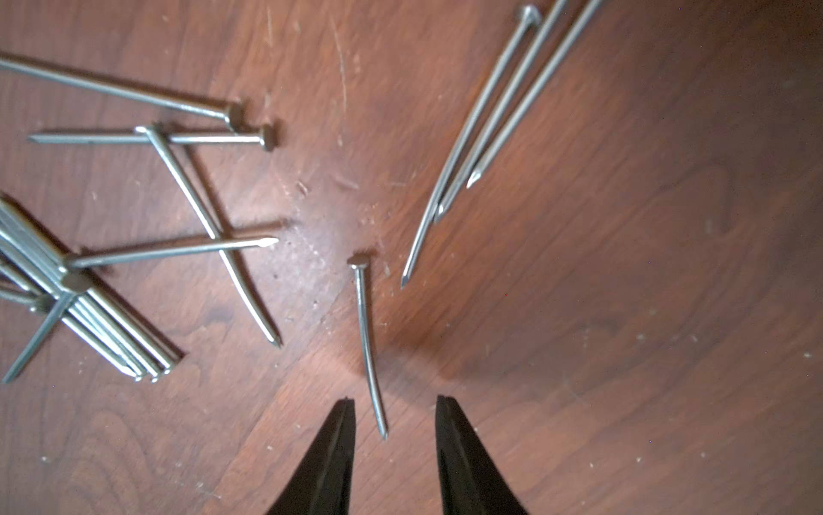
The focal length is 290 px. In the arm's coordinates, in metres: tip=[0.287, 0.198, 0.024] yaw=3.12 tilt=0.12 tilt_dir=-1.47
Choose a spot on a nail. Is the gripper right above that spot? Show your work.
Nail: pixel (358, 262)
Where the gripper would land: (399, 385)
Offset right in the image ≈ -0.014 m
Offset up in the image ≈ 0.046 m
Image right, in the arm's axes = (cos(yaw), sin(yaw)) = (cos(3.12), sin(3.12)) = (-1.000, 0.022)
Image up, in the arm's axes = (-sin(yaw), cos(yaw)) = (-0.022, -1.000)
Move = offset right × image right + offset up × image up = -0.014 × (-1.000, 0.022) + 0.046 × (-0.022, -1.000) = (0.013, -0.046) m
New position = tip + move = (0.287, 0.198) + (0.013, -0.046) = (0.300, 0.152) m
Length of the move = √(0.013² + (-0.046)²) = 0.048 m
Lined up (within 0.02 m)? 0.048 ≥ 0.02, so no
